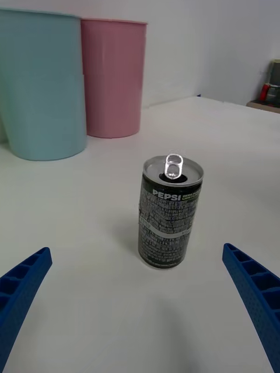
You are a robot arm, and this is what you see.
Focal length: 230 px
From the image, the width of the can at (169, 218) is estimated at 2.0 inches.
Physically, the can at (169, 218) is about 4.5 inches in length.
